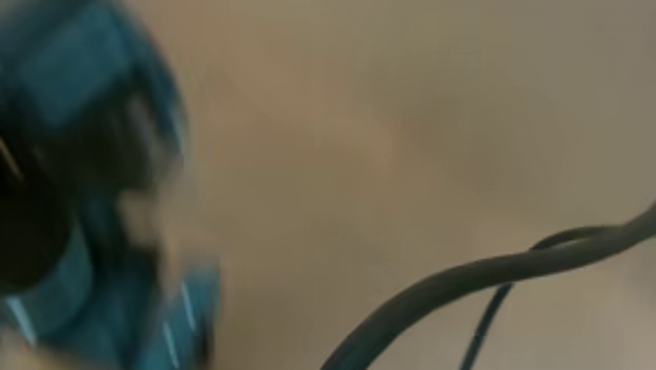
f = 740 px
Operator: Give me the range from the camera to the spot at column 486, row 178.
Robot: About 25.9 in from the camera.
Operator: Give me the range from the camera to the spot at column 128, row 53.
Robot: About 10.7 in from the camera.
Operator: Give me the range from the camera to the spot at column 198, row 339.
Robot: About 13.9 in from the camera.
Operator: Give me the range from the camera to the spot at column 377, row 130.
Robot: About 28.0 in from the camera.
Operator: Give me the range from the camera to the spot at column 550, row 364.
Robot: About 21.3 in from the camera.
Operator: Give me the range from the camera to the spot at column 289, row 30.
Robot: About 30.3 in from the camera.
